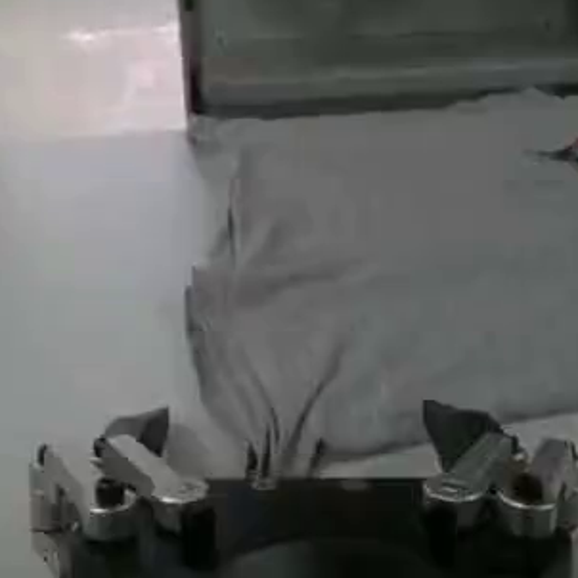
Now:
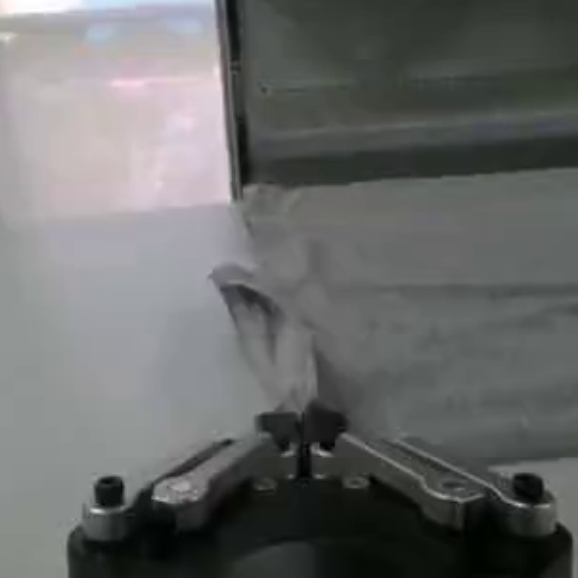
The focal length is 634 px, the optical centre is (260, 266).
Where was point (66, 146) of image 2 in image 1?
[27, 93]
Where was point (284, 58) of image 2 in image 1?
[238, 11]
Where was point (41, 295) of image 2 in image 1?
[31, 192]
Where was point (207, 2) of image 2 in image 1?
out of view
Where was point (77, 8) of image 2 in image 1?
out of view
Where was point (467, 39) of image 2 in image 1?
out of view
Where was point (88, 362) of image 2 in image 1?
[74, 231]
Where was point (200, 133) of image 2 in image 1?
[158, 82]
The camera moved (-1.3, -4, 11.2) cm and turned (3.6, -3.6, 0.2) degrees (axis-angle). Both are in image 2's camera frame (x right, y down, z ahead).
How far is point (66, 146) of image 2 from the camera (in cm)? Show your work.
Match in image 1: (27, 93)
Lens distortion: small
With the camera's turn undone = (27, 93) rotated by (-3.6, 3.6, -0.2) degrees = (74, 139)
Parallax in x = 74 − 66 = 8 px, too small to triangulate
Depth by eye ≈ 162.3 cm
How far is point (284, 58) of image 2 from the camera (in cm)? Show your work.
Match in image 1: (238, 11)
Lens distortion: small
With the camera's turn undone = (238, 11) rotated by (-3.6, 3.6, -0.2) degrees = (277, 56)
Parallax in x = 277 − 284 = -7 px, too small to triangulate
Depth by eye ≈ 135.6 cm
